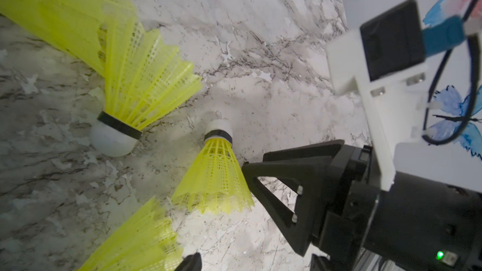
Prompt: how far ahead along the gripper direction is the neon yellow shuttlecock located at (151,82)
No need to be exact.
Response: 7 centimetres.

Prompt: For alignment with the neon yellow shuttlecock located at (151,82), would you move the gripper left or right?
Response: Left.

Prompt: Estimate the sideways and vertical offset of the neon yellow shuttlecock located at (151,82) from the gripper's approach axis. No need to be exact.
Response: Left by 7 centimetres; up by 8 centimetres.

